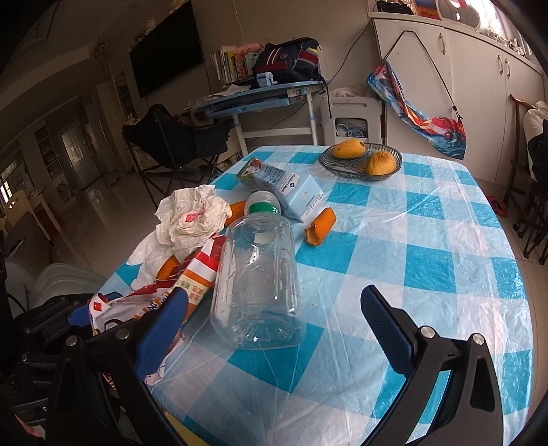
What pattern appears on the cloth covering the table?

The cloth has a checked pattern of blue and white squares.

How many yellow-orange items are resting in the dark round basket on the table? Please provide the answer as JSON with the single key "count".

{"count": 2}

From the camera, how far is pixel column 186, row 90?

158 cm.

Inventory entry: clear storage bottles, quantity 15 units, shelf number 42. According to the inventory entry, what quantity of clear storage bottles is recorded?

15 units

Could you estimate how far the spot at column 428, row 240 is from the camera?

18 cm.

What's the z-distance of the milk carton at column 288, row 189 from the camera?

22 cm.

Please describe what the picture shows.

A robotic gripper is positioned over a cloth-covered table holding a clear bottle, a carton, a crumpled wrapper and a basket, with furniture and bags visible in the room behind.

